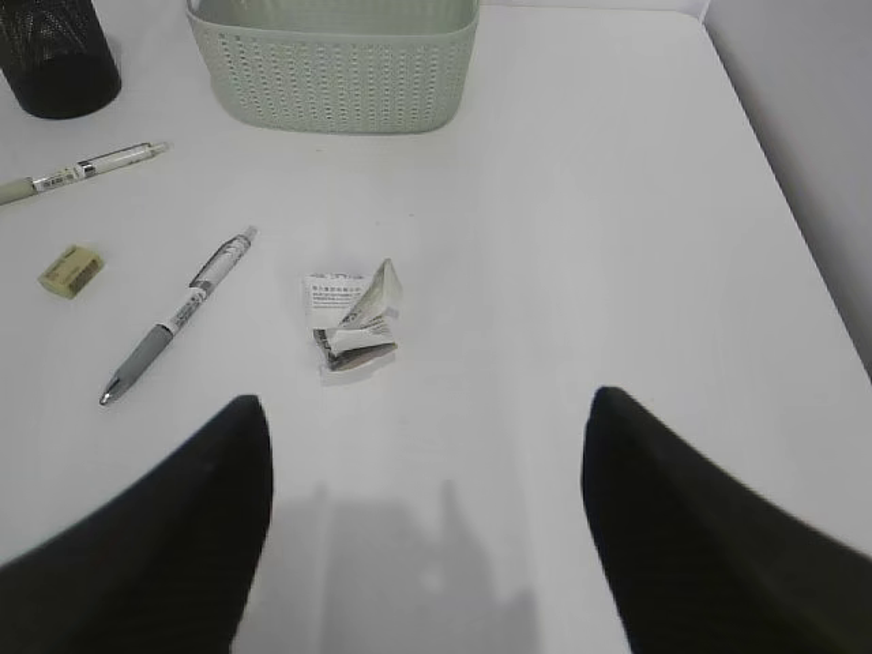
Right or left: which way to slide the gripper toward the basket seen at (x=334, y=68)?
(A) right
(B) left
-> B
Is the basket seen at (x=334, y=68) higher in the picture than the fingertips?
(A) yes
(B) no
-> A
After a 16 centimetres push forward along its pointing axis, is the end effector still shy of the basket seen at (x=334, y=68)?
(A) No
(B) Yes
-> B
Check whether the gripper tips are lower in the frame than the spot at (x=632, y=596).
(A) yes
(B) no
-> B
